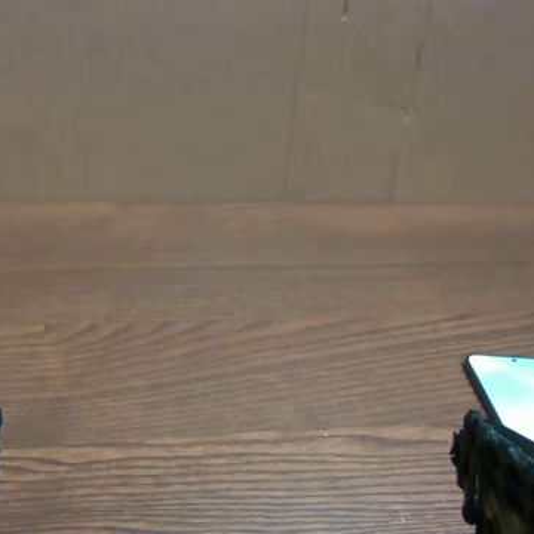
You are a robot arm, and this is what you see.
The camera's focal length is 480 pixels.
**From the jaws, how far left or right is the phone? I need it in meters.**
right 0.208

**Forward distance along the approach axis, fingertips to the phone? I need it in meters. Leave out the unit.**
0.191

